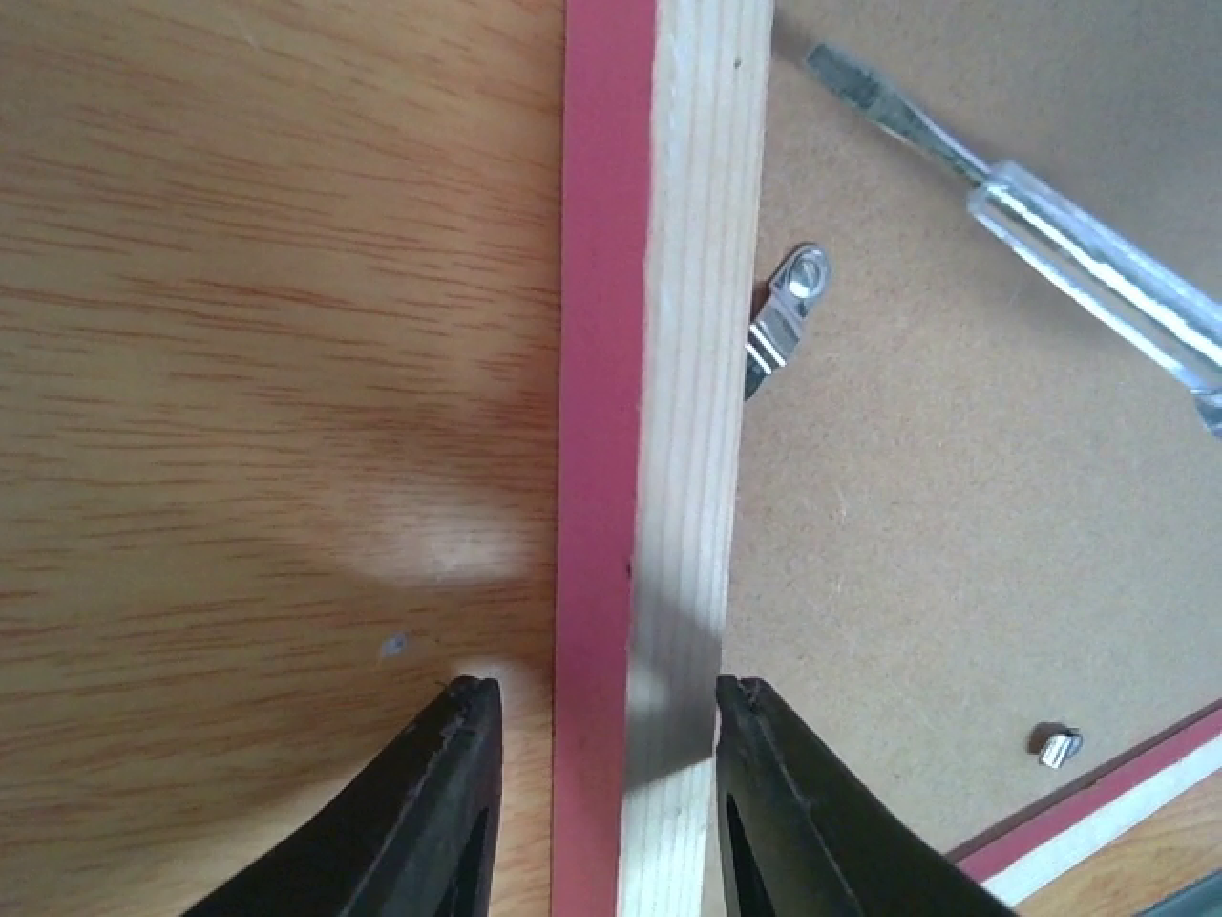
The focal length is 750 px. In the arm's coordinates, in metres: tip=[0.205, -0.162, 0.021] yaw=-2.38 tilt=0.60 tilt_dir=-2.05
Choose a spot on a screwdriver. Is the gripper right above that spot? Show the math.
Screwdriver: pixel (1152, 306)
Where the gripper would land: (609, 717)
Error right in the image ~ 0.049 m
Error up in the image ~ 0.051 m
Image right, in the arm's axes = (cos(yaw), sin(yaw)) = (cos(-2.38), sin(-2.38)) = (-0.724, -0.690)
Image up, in the arm's axes = (-sin(yaw), cos(yaw)) = (0.690, -0.724)
Move = error right * image right + error up * image up = 0.049 * (-0.724, -0.690) + 0.051 * (0.690, -0.724) = (0.000, -0.071) m
Target = tip + move = (0.205, -0.162) + (0.000, -0.071) = (0.205, -0.233) m
Length of the move = sqrt(0.000**2 + (-0.071)**2) = 0.071 m
Lined up (within 0.02 m)? 0.071 >= 0.02, so no
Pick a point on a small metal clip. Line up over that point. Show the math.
Small metal clip: pixel (799, 281)
Where the gripper would land: (609, 717)
Error right in the image ~ 0.031 m
Error up in the image ~ 0.054 m
Image right, in the arm's axes = (cos(yaw), sin(yaw)) = (cos(-2.38), sin(-2.38)) = (-0.724, -0.690)
Image up, in the arm's axes = (-sin(yaw), cos(yaw)) = (0.690, -0.724)
Move = error right * image right + error up * image up = 0.031 * (-0.724, -0.690) + 0.054 * (0.690, -0.724) = (0.015, -0.060) m
Target = tip + move = (0.205, -0.162) + (0.015, -0.060) = (0.220, -0.222) m
Length of the move = sqrt(0.015**2 + (-0.060)**2) = 0.062 m
Lined up already (within 0.02 m)? 0.062 >= 0.02, so no
